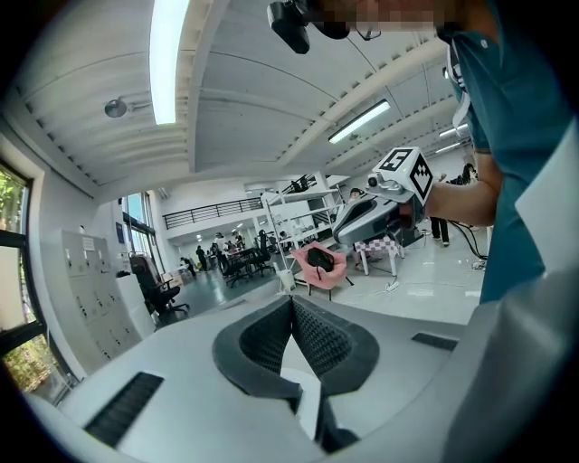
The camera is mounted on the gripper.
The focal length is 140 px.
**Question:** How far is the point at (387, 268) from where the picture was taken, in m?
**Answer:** 2.602 meters

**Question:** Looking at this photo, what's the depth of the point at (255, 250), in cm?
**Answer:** 445.6 centimeters

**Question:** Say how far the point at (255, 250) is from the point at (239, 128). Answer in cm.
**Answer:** 351.3 centimeters

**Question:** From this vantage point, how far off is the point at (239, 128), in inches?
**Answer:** 80.4 inches

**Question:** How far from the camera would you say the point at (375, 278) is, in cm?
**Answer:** 241.1 centimeters

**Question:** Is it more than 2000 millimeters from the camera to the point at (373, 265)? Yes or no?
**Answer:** Yes

